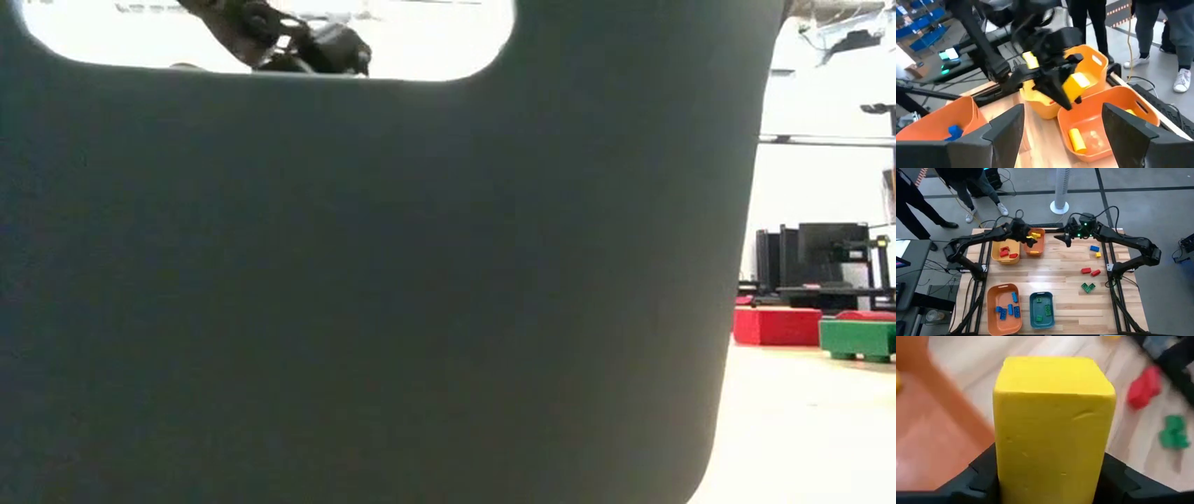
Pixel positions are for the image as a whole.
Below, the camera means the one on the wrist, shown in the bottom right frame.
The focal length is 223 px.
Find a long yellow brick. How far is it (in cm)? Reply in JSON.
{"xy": [1052, 437], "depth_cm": 5.1}
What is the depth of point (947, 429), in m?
0.250
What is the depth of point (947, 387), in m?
0.229
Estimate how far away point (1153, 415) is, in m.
0.462
